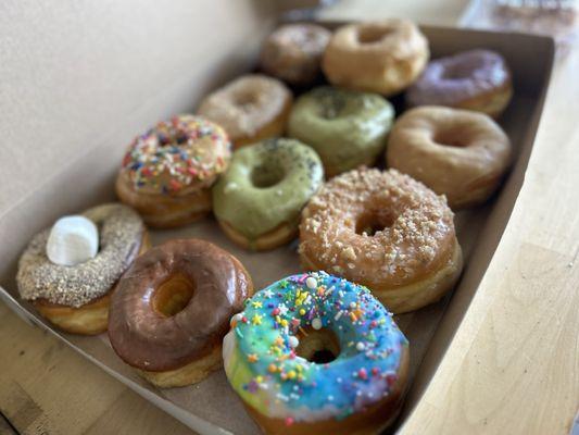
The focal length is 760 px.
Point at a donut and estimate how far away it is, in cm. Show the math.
Pixel: (384, 236)
Edge pixels: (310, 203), (460, 273)
Size in the image = √((460 - 310)² + (273 - 203)²) = 166 px
True size ≈ 9.8 cm
Depth = focal length × true size / size in the image = 760 × 9.8 / 166 = 44.9 cm
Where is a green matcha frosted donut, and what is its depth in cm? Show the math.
Pixel: (266, 191)
Edge pixels: (230, 237), (304, 145)
Size in the image = √((304 - 230)² + (237 - 145)²) = 118 px
True size ≈ 7.9 cm
Depth = focal length × true size / size in the image = 760 × 7.9 / 118 = 50.9 cm
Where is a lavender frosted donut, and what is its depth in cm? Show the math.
Pixel: (465, 83)
Edge pixels: (408, 89), (510, 79)
Size in the image = √((510 - 408)² + (89 - 79)²) = 102 px
True size ≈ 7.5 cm
Depth = focal length × true size / size in the image = 760 × 7.5 / 102 = 55.9 cm
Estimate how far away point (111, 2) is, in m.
0.516
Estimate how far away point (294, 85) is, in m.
0.619
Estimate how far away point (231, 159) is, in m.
0.532
